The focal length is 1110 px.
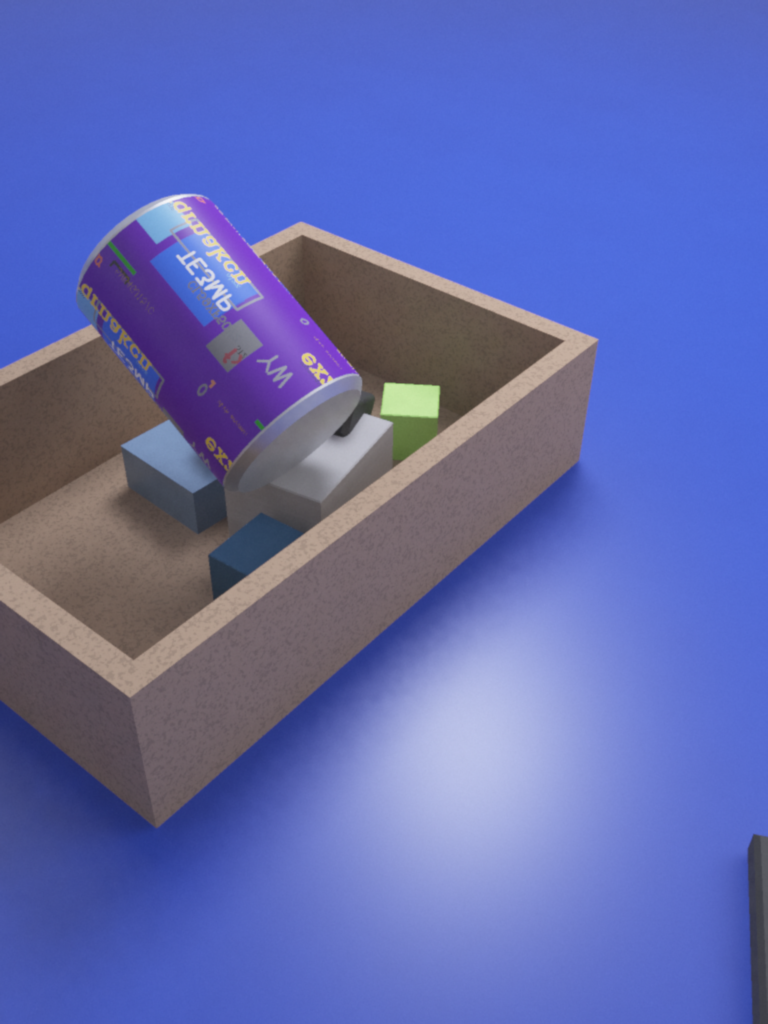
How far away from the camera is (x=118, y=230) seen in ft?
1.458

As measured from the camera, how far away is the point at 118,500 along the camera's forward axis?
56.0 cm

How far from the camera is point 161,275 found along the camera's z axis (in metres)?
0.441

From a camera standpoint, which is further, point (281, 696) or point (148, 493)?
point (148, 493)

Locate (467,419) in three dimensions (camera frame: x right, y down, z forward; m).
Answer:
(0.037, -0.041, 0.493)

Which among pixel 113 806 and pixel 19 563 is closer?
pixel 113 806

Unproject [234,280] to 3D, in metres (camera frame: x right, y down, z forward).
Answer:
(-0.060, -0.093, 0.446)

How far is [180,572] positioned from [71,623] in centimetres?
12.7

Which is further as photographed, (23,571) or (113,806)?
(23,571)

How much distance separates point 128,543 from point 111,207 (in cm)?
38.7

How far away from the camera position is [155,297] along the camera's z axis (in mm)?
441

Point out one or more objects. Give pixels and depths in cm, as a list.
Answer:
- can (216,340): 43.7 cm

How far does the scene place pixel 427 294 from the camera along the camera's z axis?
59.1 centimetres

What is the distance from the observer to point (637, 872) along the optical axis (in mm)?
405

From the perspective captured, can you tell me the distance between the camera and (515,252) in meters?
0.779

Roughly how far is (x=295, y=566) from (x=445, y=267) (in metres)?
0.398

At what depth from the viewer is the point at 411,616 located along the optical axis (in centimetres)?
50.4

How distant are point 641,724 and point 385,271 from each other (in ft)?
0.927
